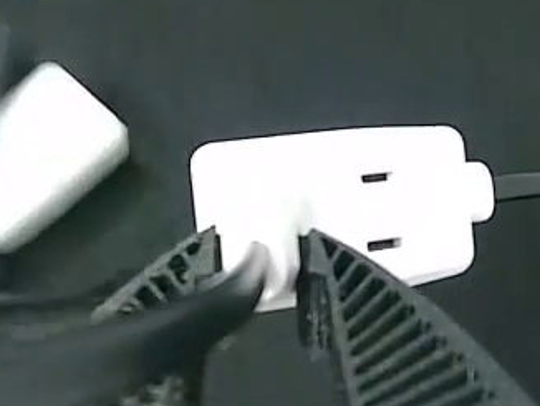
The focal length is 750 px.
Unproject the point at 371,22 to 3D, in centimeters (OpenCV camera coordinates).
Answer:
(3.5, -6.2, 25.3)

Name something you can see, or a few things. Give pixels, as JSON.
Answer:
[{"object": "outlet socket", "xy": [363, 201]}]

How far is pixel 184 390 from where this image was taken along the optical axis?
99mm

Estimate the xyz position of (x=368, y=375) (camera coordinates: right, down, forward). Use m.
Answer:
(0.013, 0.022, 0.097)

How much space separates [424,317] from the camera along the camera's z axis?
10.5 centimetres

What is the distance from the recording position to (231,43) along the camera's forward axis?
0.809ft

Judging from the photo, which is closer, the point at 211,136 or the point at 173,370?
the point at 173,370

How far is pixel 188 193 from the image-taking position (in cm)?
22.5

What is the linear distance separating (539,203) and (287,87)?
0.287 ft

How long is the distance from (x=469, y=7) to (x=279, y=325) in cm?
13.2

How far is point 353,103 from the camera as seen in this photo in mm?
240

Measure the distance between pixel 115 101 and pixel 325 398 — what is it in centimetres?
10.9

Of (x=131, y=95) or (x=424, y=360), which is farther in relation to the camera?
(x=131, y=95)

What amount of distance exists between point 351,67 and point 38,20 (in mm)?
103

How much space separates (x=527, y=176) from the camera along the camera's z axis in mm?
232

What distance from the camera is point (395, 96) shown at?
242mm

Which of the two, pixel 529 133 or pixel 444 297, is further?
pixel 529 133

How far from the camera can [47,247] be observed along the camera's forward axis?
0.22m
